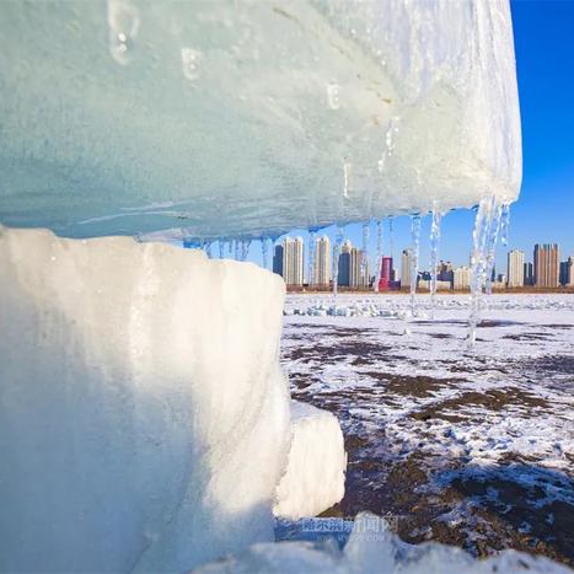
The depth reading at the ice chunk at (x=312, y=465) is 1.31 metres.
